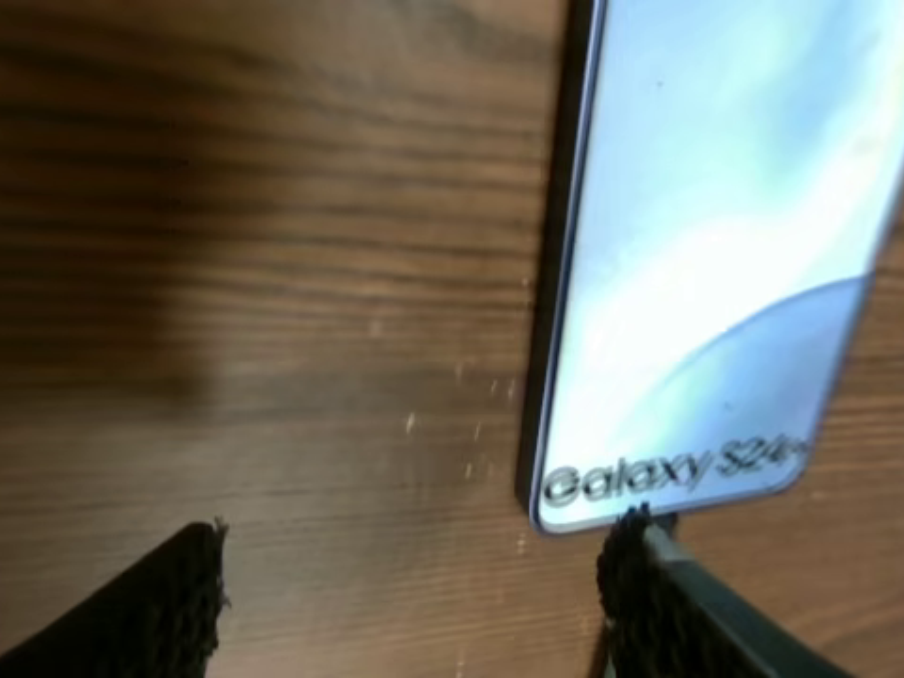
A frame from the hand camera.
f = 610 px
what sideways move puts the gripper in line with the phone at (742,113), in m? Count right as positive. 0.064
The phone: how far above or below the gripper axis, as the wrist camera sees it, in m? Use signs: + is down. -0.061
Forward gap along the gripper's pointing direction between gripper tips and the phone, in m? 0.046
